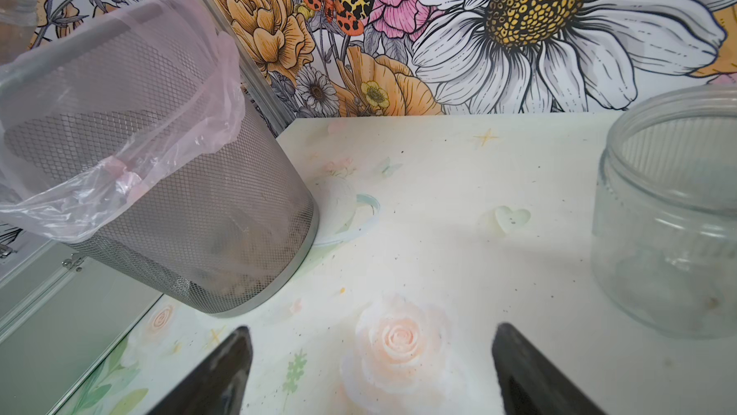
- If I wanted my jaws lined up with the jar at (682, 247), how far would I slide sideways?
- Roughly 0.138 m to the right.
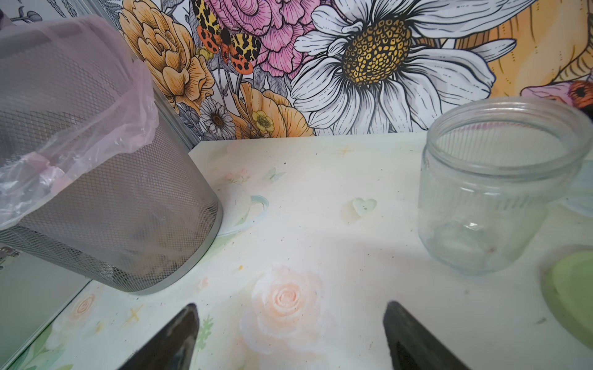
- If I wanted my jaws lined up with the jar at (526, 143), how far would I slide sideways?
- Roughly 0.160 m to the right.
